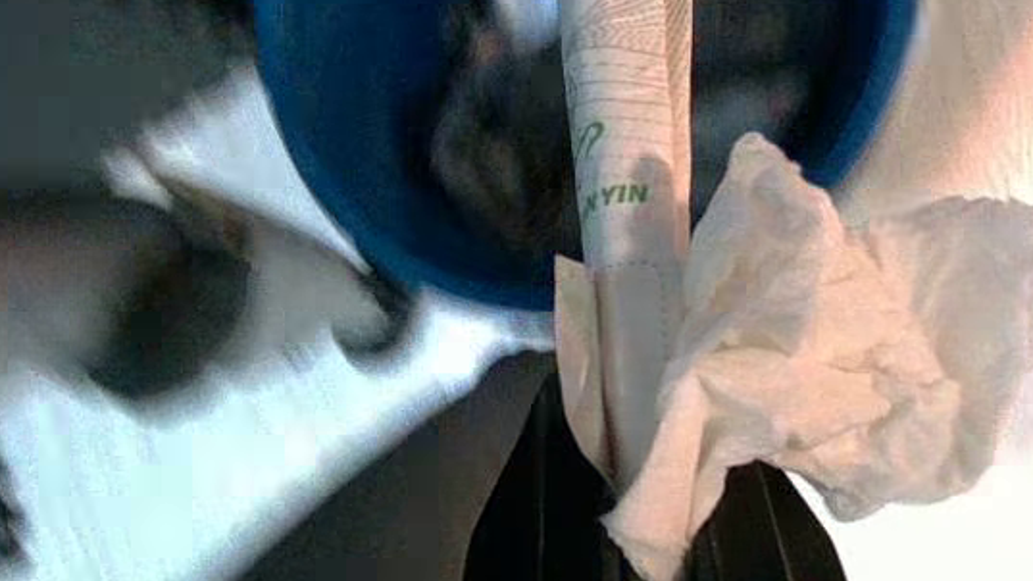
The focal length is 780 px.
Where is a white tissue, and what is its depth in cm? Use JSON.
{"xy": [855, 358], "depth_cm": 8.0}
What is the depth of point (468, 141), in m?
0.413
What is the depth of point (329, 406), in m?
0.705
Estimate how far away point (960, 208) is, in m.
0.086
